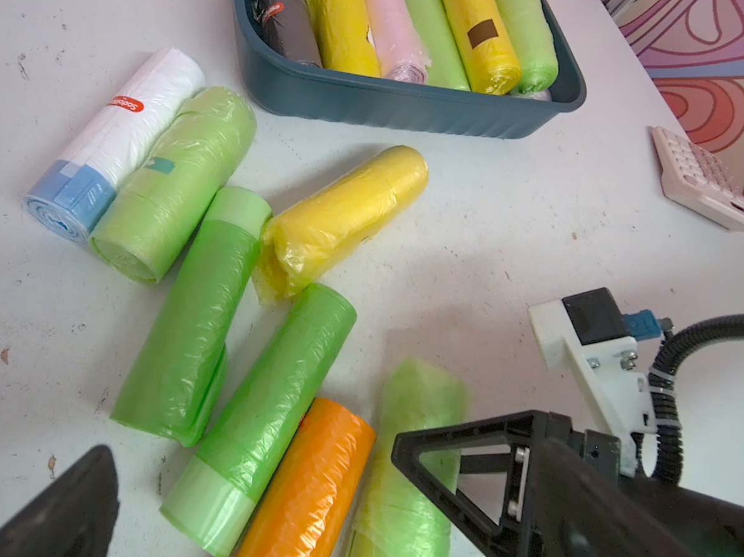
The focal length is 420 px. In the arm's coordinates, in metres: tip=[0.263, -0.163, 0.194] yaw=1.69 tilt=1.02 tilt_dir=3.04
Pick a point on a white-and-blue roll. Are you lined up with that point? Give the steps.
White-and-blue roll: at (120, 143)
Going straight down, the gripper lands at: (222, 479)
Offset right in the picture: about -0.086 m
Offset up in the picture: about 0.176 m
Picture right, in the arm's axes = (cos(yaw), sin(yaw)) = (cos(1.69), sin(1.69)) = (-0.119, 0.993)
Picture up, in the arm's axes = (-sin(yaw), cos(yaw)) = (-0.993, -0.119)
Move = offset right * picture right + offset up * picture up = -0.086 * (-0.119, 0.993) + 0.176 * (-0.993, -0.119) = (-0.165, -0.106) m
New position = tip + move = (0.263, -0.163) + (-0.165, -0.106) = (0.098, -0.269) m
Length of the move = sqrt((-0.165)^2 + (-0.106)^2) = 0.196 m
Lined up (within 0.02 m)? 0.196 >= 0.02, so no
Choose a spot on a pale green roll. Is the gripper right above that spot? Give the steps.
Pale green roll: at (400, 527)
Going straight down, the gripper lands at: (222, 479)
Offset right in the picture: about 0.097 m
Offset up in the picture: about -0.021 m
Picture right, in the arm's axes = (cos(yaw), sin(yaw)) = (cos(1.69), sin(1.69)) = (-0.119, 0.993)
Picture up, in the arm's axes = (-sin(yaw), cos(yaw)) = (-0.993, -0.119)
Move = offset right * picture right + offset up * picture up = 0.097 * (-0.119, 0.993) + (-0.021) * (-0.993, -0.119) = (0.009, 0.099) m
New position = tip + move = (0.263, -0.163) + (0.009, 0.099) = (0.272, -0.064) m
Length of the move = sqrt(0.009^2 + 0.099^2) = 0.099 m
Lined up (within 0.02 m)? 0.099 >= 0.02, so no
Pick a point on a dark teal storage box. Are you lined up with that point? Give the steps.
Dark teal storage box: at (367, 113)
Going straight down, the gripper lands at: (222, 479)
Offset right in the picture: about 0.094 m
Offset up in the picture: about 0.260 m
Picture right, in the arm's axes = (cos(yaw), sin(yaw)) = (cos(1.69), sin(1.69)) = (-0.119, 0.993)
Picture up, in the arm's axes = (-sin(yaw), cos(yaw)) = (-0.993, -0.119)
Move = offset right * picture right + offset up * picture up = 0.094 * (-0.119, 0.993) + 0.260 * (-0.993, -0.119) = (-0.269, 0.062) m
New position = tip + move = (0.263, -0.163) + (-0.269, 0.062) = (-0.006, -0.101) m
Length of the move = sqrt((-0.269)^2 + 0.062^2) = 0.276 m
Lined up (within 0.02 m)? 0.276 >= 0.02, so no
